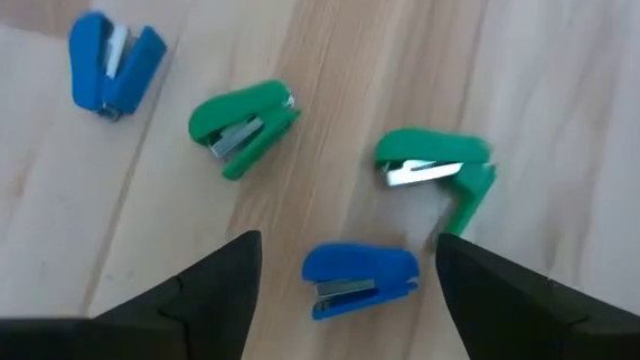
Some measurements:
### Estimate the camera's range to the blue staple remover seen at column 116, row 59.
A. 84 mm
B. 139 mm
B. 139 mm

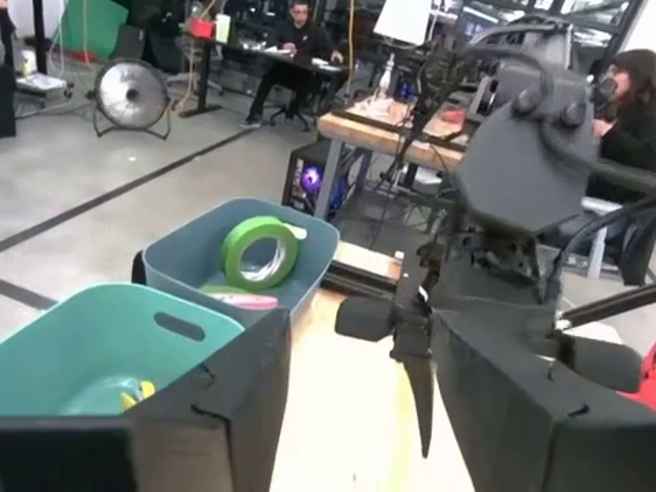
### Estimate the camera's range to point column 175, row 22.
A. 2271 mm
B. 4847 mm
B. 4847 mm

